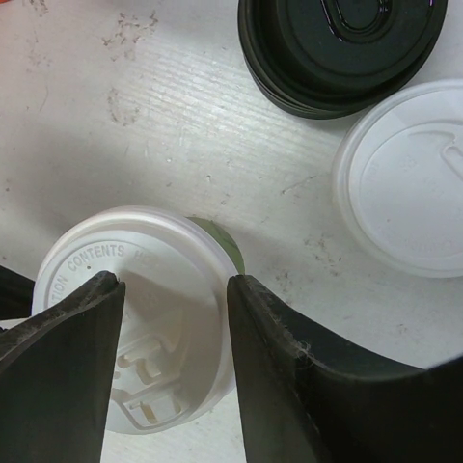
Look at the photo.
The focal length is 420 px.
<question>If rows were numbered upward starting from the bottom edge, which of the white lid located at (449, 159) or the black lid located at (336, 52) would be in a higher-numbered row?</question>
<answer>the black lid</answer>
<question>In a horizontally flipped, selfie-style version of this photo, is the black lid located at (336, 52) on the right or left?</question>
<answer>left</answer>
